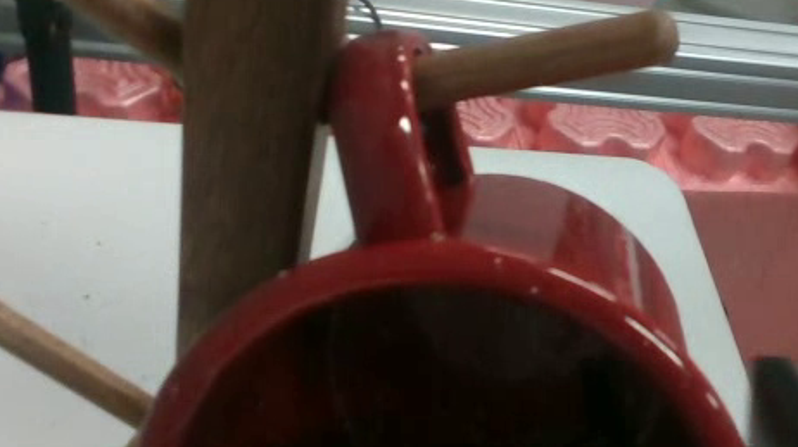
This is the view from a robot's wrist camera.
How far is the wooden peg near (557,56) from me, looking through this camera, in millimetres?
173 mm.
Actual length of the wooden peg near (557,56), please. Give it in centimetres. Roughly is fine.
4 cm.
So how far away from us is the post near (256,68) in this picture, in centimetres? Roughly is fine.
17 cm.
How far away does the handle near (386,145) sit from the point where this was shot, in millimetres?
165 mm.
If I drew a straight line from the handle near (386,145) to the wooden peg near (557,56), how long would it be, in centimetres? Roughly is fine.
3 cm.
